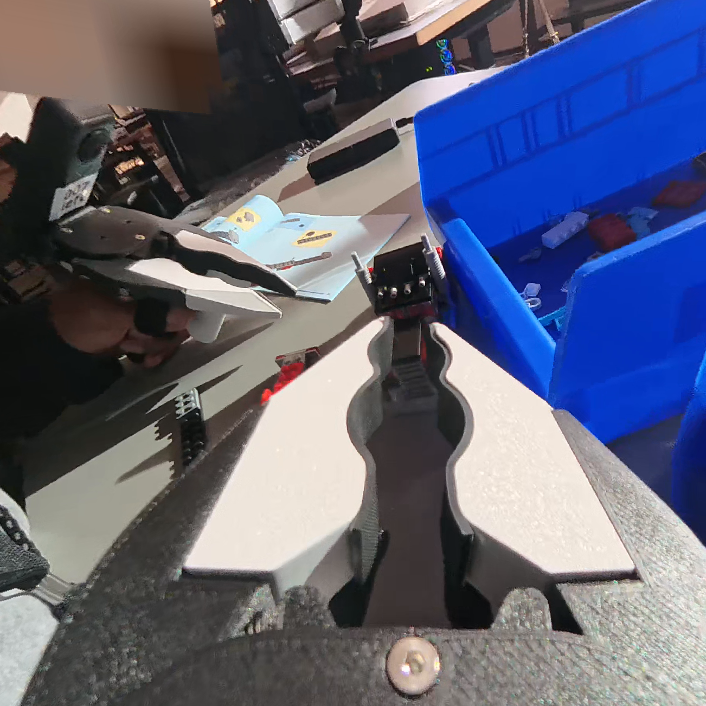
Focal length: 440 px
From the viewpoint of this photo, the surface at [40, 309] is 14 in away.
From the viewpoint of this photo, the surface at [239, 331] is 16 in away.
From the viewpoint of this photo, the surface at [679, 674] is 2 in away.
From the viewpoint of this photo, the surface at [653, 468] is 6 in away.
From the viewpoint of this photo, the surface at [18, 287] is 164 in away.
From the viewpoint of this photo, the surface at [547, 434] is 3 in away.
